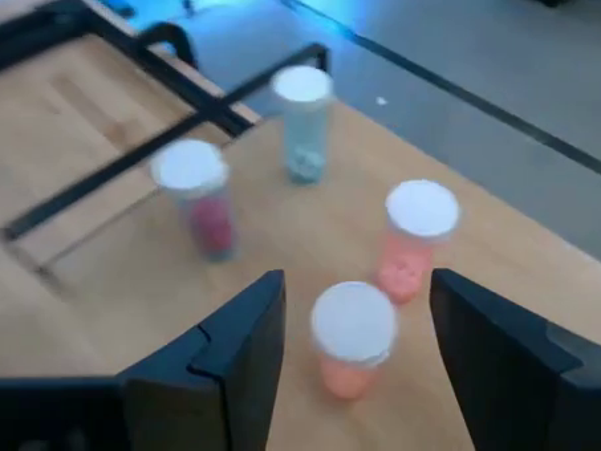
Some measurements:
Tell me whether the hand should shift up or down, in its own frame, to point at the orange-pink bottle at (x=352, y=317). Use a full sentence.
To aim directly at the orange-pink bottle at (x=352, y=317), the end effector must shift, in its own frame, down.
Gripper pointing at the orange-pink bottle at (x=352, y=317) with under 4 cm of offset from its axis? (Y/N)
Y
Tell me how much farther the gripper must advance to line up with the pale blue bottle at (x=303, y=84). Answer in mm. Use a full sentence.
Counting only the direction the gripper points, the pale blue bottle at (x=303, y=84) is ahead of the jaw tips by 116 mm.
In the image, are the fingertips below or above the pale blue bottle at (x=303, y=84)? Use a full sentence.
In the image, the fingertips are below the pale blue bottle at (x=303, y=84).
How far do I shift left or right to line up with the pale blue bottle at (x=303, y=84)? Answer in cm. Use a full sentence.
Taken left-right from the claw, the pale blue bottle at (x=303, y=84) is located 2.1 cm left.
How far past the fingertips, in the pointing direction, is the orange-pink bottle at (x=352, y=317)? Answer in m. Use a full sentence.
The forward distance from the fingertips along the approach axis to the orange-pink bottle at (x=352, y=317) is 0.019 m.
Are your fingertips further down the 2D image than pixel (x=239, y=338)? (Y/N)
N.
